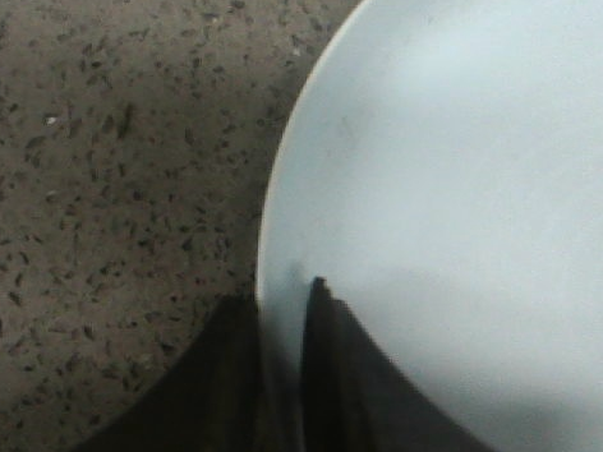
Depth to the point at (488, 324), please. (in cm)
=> From the lens, the point at (488, 324) is about 14.7 cm away.
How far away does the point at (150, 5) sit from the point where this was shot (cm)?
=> From the viewpoint of this photo, the point at (150, 5) is 14.7 cm away.
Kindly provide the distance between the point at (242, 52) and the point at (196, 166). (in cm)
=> The distance from the point at (242, 52) to the point at (196, 166) is 3.0 cm.
